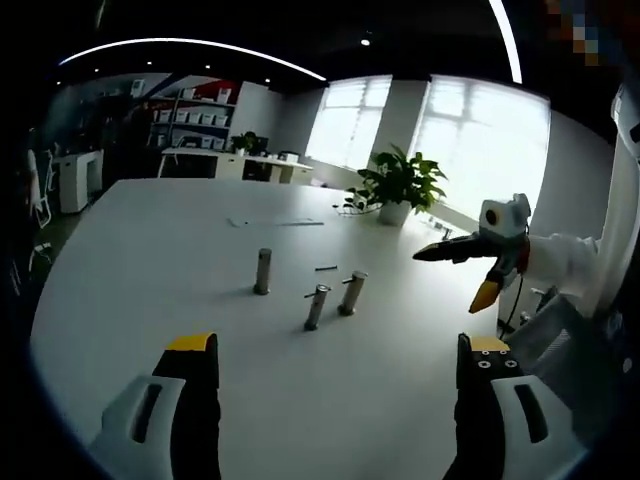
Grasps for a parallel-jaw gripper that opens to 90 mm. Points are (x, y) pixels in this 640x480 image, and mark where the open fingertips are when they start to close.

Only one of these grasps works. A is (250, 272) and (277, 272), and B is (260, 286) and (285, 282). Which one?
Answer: A

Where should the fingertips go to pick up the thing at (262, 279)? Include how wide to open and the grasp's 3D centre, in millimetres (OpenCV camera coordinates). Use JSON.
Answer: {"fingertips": [[249, 268], [277, 272]], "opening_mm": 40, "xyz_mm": [-98, 37, 283]}

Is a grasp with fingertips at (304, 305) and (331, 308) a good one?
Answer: Yes

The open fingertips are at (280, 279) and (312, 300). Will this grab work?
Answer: No

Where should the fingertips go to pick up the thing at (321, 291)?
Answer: [[307, 292], [324, 324]]

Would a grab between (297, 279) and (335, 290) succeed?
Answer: No

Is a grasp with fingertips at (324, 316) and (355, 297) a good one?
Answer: No

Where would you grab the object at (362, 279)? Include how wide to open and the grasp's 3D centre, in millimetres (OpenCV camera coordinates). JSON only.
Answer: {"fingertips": [[332, 286], [369, 295]], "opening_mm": 56, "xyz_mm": [26, 68, 299]}

